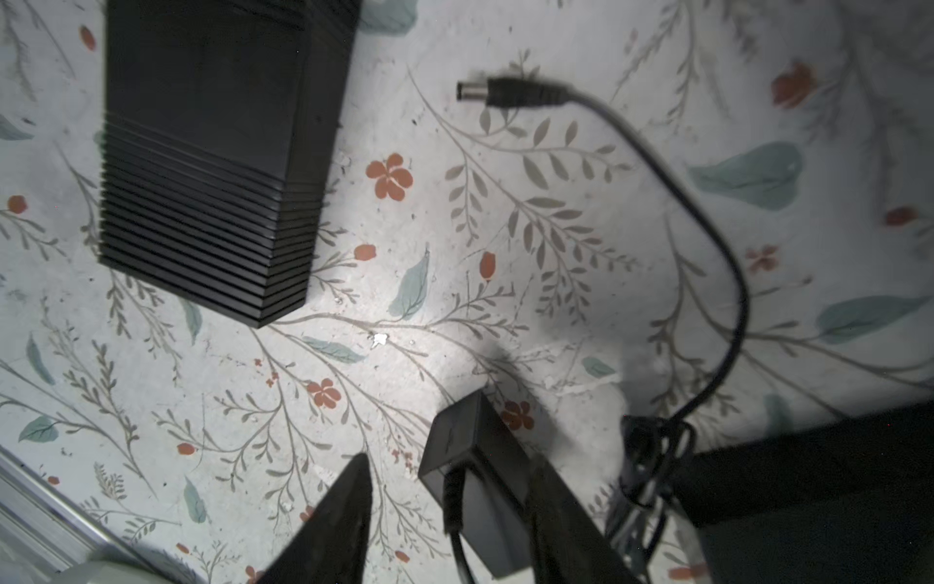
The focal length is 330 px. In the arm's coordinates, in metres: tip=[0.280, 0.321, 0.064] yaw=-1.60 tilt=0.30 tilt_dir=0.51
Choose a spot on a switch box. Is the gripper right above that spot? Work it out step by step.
Switch box: pixel (217, 152)
Spot straight below the gripper: (460, 403)
Offset right in the picture: about -0.076 m
Offset up in the picture: about 0.086 m
Picture right, in the arm's axes = (cos(yaw), sin(yaw)) = (cos(-1.60), sin(-1.60)) = (-0.029, -1.000)
Picture up, in the arm's axes = (-sin(yaw), cos(yaw)) = (1.000, -0.029)
Move = offset right * picture right + offset up * picture up = -0.076 * (-0.029, -1.000) + 0.086 * (1.000, -0.029) = (0.088, 0.074) m
New position = tip + move = (0.280, 0.321) + (0.088, 0.074) = (0.368, 0.395) m
Length of the move = sqrt(0.088^2 + 0.074^2) = 0.115 m
Lined up (within 0.02 m)? 0.115 >= 0.02, so no
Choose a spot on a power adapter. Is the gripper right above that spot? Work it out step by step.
Power adapter: pixel (475, 485)
Spot straight below the gripper: (460, 403)
Offset right in the picture: about 0.007 m
Offset up in the picture: about -0.016 m
Picture right, in the arm's axes = (cos(yaw), sin(yaw)) = (cos(-1.60), sin(-1.60)) = (-0.029, -1.000)
Picture up, in the arm's axes = (-sin(yaw), cos(yaw)) = (1.000, -0.029)
Move = offset right * picture right + offset up * picture up = 0.007 * (-0.029, -1.000) + (-0.016) * (1.000, -0.029) = (-0.016, -0.007) m
New position = tip + move = (0.280, 0.321) + (-0.016, -0.007) = (0.264, 0.314) m
Length of the move = sqrt((-0.016)^2 + (-0.007)^2) = 0.017 m
Lined up (within 0.02 m)? 0.017 < 0.02, so yes
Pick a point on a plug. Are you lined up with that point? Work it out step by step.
Plug: pixel (485, 93)
Spot straight below the gripper: (460, 403)
Offset right in the picture: about 0.007 m
Offset up in the picture: about 0.105 m
Picture right, in the arm's axes = (cos(yaw), sin(yaw)) = (cos(-1.60), sin(-1.60)) = (-0.029, -1.000)
Picture up, in the arm's axes = (-sin(yaw), cos(yaw)) = (1.000, -0.029)
Move = offset right * picture right + offset up * picture up = 0.007 * (-0.029, -1.000) + 0.105 * (1.000, -0.029) = (0.105, -0.010) m
New position = tip + move = (0.280, 0.321) + (0.105, -0.010) = (0.385, 0.311) m
Length of the move = sqrt(0.105^2 + (-0.010)^2) = 0.105 m
Lined up (within 0.02 m)? 0.105 >= 0.02, so no
